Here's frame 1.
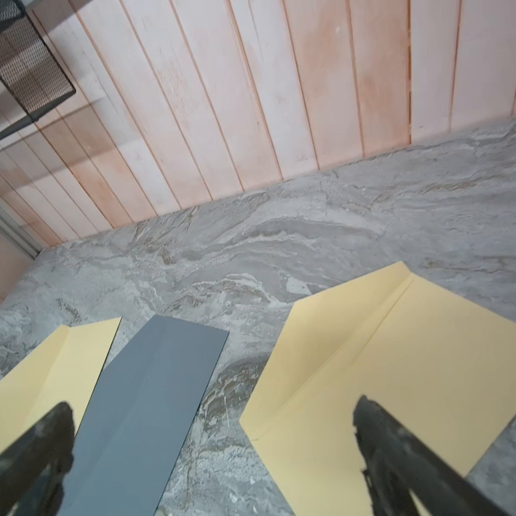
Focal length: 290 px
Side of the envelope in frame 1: left.
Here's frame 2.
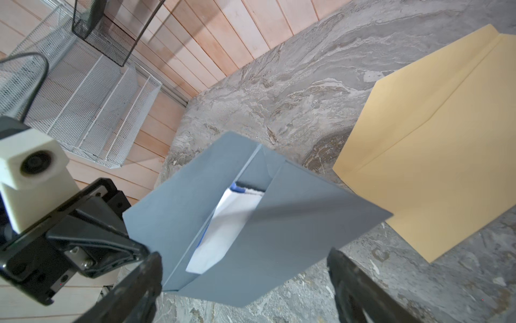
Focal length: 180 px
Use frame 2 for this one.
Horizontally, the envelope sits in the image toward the right.
